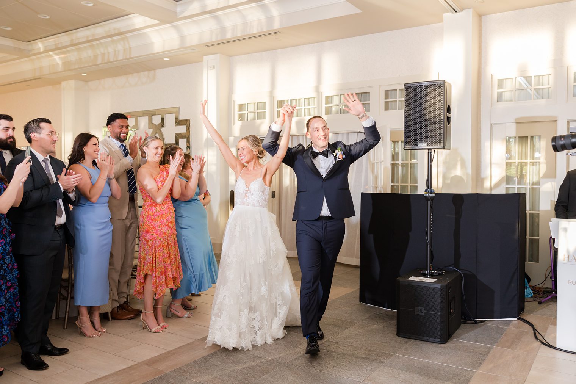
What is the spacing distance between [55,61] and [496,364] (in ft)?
30.1

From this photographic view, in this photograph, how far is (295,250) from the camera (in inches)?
303

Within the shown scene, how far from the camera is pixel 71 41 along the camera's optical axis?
27.3 ft

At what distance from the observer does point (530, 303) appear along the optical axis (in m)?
4.79

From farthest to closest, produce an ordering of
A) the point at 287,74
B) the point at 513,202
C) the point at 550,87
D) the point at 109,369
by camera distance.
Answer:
the point at 287,74
the point at 550,87
the point at 513,202
the point at 109,369

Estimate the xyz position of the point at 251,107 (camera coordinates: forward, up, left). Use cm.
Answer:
(777, 141, 62)

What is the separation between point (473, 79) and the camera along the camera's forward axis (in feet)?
18.9

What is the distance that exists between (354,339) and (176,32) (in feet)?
19.1

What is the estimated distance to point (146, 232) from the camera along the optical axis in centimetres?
386

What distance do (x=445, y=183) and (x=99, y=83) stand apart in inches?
292

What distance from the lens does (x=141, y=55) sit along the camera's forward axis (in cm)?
795

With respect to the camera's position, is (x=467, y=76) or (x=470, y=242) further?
(x=467, y=76)

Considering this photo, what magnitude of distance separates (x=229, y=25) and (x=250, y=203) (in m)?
4.26

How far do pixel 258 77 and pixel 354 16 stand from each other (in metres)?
2.24

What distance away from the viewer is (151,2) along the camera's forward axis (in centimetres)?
644

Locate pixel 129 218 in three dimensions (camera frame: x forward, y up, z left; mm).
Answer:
(4305, -249, 1470)

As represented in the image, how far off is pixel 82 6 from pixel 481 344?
22.3 feet

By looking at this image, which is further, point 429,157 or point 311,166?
point 429,157

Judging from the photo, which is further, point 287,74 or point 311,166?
point 287,74

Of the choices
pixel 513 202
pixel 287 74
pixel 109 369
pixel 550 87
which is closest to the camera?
pixel 109 369

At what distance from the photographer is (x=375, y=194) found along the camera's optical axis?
4547mm

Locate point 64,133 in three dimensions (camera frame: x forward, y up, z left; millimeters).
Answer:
(9820, 1242, 4725)

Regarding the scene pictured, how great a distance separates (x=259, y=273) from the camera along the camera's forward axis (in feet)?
11.4
